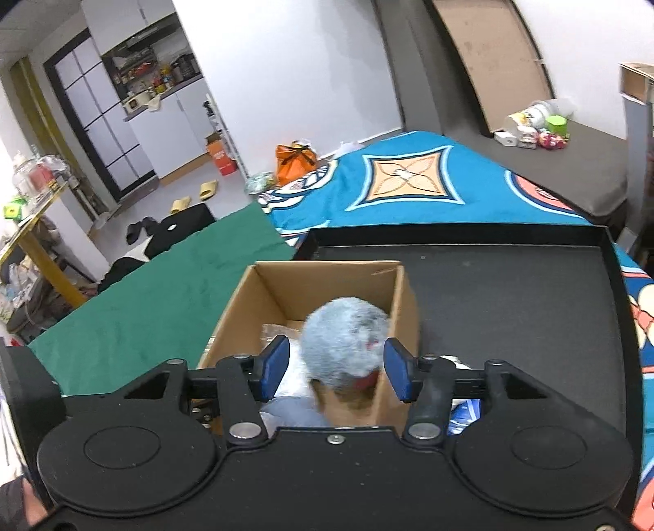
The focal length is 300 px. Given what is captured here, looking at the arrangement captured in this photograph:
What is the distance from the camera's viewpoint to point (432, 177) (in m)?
0.482

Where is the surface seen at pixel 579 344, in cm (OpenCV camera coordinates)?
(23.9, 7.3, 22.1)

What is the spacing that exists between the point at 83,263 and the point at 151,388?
6.043ft

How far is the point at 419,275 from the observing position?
1.141 ft

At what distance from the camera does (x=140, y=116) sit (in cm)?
186.2

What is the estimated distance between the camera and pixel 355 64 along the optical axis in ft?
4.205

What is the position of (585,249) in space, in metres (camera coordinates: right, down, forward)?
(0.306, -0.025, 0.280)

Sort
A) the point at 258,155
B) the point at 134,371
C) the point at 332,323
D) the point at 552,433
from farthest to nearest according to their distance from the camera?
the point at 258,155 → the point at 134,371 → the point at 332,323 → the point at 552,433

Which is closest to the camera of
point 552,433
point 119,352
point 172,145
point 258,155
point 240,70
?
point 552,433

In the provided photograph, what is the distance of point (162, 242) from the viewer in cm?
109.5

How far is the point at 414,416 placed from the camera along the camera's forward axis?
0.063m

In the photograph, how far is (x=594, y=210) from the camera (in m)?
0.344

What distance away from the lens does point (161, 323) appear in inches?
17.30

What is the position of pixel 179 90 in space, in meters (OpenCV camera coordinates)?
(-1.242, -1.433, 1.885)

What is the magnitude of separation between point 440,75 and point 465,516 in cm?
76.7

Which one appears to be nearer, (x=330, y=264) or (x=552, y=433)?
(x=552, y=433)

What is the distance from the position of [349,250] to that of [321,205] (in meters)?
0.140

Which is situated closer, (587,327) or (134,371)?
(587,327)

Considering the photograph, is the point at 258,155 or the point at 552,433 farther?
the point at 258,155

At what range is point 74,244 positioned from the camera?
1.241m

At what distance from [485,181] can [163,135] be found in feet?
8.278

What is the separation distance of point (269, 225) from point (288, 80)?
42.34 inches

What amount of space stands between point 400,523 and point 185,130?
269.2 cm
